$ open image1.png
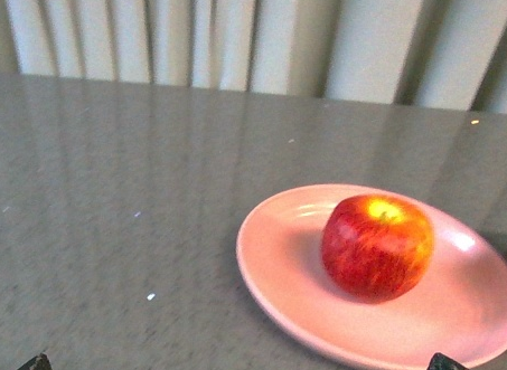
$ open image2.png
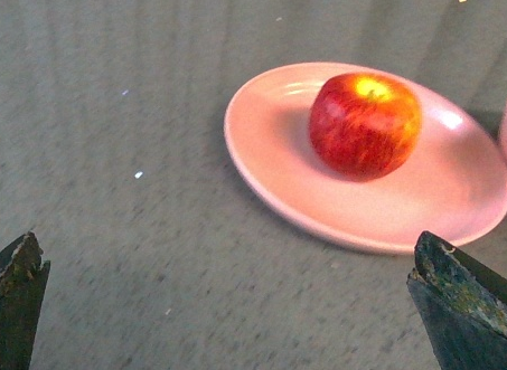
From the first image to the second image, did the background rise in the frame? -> yes
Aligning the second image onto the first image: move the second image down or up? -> down
